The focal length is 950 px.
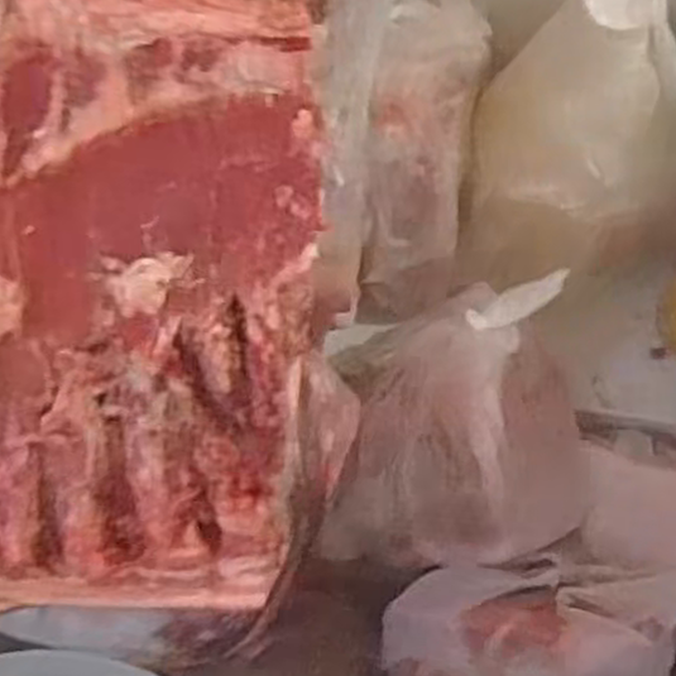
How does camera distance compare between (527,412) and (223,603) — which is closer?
(223,603)

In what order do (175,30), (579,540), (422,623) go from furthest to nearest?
1. (579,540)
2. (422,623)
3. (175,30)

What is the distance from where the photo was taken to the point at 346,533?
66.1 cm

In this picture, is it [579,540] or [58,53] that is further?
[579,540]

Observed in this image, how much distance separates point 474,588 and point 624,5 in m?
0.384

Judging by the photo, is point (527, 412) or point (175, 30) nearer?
point (175, 30)

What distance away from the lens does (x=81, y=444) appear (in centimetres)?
43.9

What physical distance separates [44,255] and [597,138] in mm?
379

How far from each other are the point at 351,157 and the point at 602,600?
347mm

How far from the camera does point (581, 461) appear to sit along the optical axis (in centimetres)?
71.7

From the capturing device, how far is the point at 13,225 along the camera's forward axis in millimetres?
452

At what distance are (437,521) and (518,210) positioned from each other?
22.5cm

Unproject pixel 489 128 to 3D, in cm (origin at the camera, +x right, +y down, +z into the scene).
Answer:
(10.8, -14.7, 68.5)

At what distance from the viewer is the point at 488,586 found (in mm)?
639

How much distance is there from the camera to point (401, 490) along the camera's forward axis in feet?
2.144

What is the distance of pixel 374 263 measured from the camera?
698 mm

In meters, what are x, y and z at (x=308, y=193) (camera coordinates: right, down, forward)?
(-0.013, -0.068, 0.466)

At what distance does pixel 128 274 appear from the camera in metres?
0.445

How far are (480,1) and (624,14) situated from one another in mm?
133

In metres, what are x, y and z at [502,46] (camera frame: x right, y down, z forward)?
(0.123, -0.214, 0.726)

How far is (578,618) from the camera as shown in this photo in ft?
2.005

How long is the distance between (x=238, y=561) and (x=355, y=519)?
222 mm

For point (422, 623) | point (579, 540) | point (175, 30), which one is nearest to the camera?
point (175, 30)
